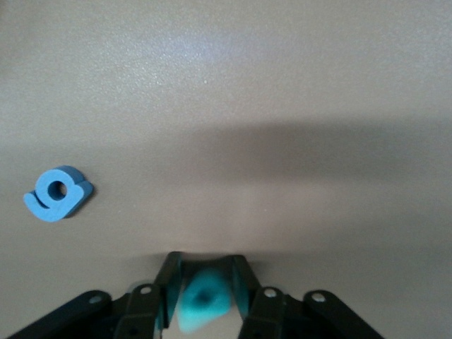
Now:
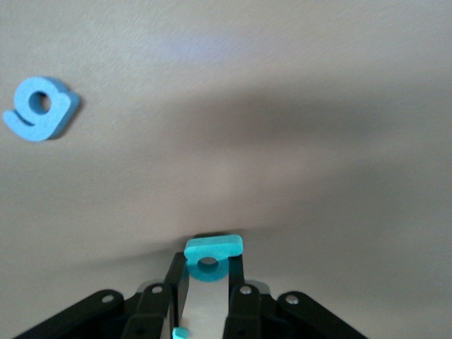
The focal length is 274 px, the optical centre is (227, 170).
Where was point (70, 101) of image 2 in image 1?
[84, 192]
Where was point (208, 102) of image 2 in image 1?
[209, 204]
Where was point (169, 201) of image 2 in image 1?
hidden
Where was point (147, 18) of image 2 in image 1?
[162, 127]
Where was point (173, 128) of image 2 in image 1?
[174, 223]
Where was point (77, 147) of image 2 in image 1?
[85, 227]
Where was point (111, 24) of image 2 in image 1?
[130, 128]
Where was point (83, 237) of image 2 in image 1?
hidden
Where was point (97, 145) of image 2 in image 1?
[103, 228]
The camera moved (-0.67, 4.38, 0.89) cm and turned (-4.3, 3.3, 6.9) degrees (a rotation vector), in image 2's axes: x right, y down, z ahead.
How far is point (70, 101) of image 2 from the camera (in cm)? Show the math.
In image 1: (84, 192)
Lens distortion: small
Corrected for the turn = (84, 192) rotated by (4.3, -3.3, -6.9) degrees = (67, 190)
Disparity in y = 190 - 101 = 89 px
Pixels from centre = 190 - 170 = 20 px
Depth = (focal length * move down - pixels from centre * move ahead) / disparity = (274 * 4.38 - 20 * 0.89) / 89 = (1200.12 - 17.8) / 89 = 1182.32 / 89 = 13.3 cm
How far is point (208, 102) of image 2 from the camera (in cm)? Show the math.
In image 1: (209, 204)
Lens distortion: small
Corrected for the turn = (209, 204) rotated by (4.3, -3.3, -6.9) degrees = (196, 186)
Disparity in y = 186 - 102 = 84 px
Pixels from centre = 186 - 170 = 16 px
Depth = (focal length * move down - pixels from centre * move ahead) / disparity = (274 * 4.38 - 16 * 0.89) / 84 = (1200.12 - 14.24) / 84 = 1185.88 / 84 = 14.1 cm
